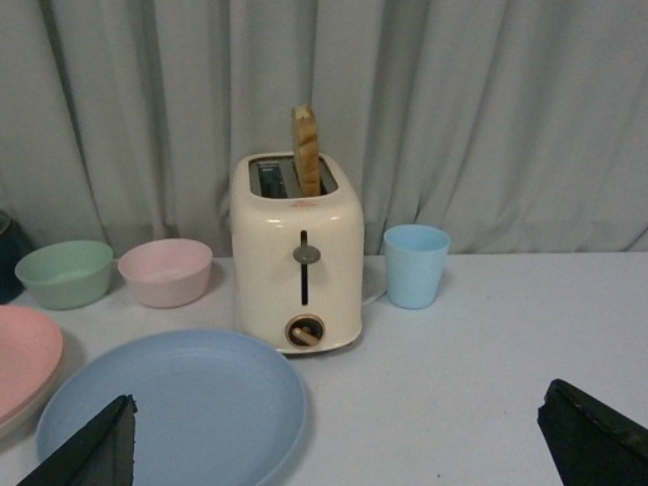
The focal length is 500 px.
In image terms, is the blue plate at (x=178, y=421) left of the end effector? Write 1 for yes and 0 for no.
1
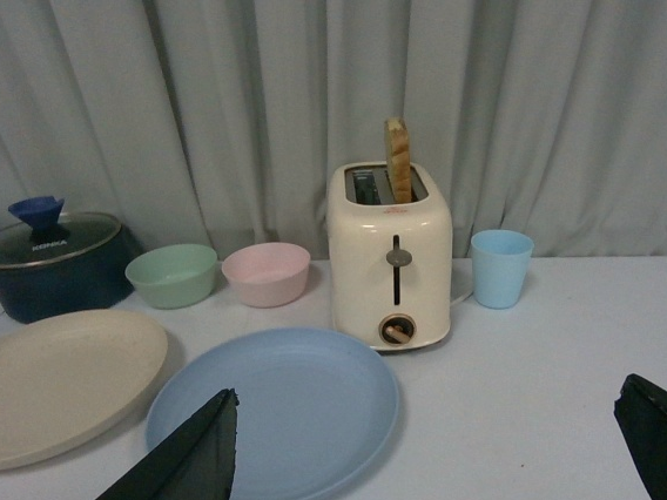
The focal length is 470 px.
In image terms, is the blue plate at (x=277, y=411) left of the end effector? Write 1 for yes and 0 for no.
1
